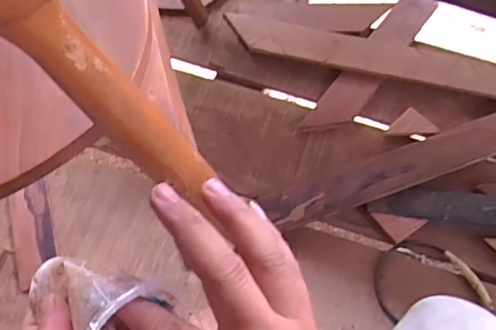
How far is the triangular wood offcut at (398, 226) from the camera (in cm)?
82.6
